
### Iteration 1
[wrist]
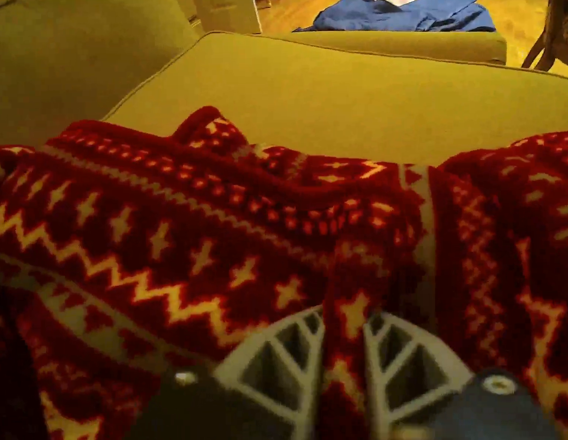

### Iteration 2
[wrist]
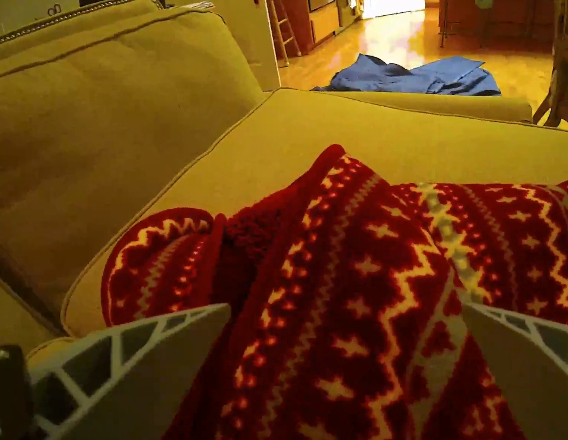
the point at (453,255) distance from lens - 18.0 cm.
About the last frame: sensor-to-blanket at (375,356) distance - 13.1 cm.
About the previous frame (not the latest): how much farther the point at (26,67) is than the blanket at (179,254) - 32.5 cm.
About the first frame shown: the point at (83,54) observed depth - 51.3 cm.
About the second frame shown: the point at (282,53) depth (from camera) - 320.6 cm.
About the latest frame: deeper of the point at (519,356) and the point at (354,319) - The point at (354,319).
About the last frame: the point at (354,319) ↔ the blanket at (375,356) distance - 1.6 cm.
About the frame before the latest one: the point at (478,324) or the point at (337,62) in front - The point at (478,324).
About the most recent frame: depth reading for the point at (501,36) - 308.2 cm.
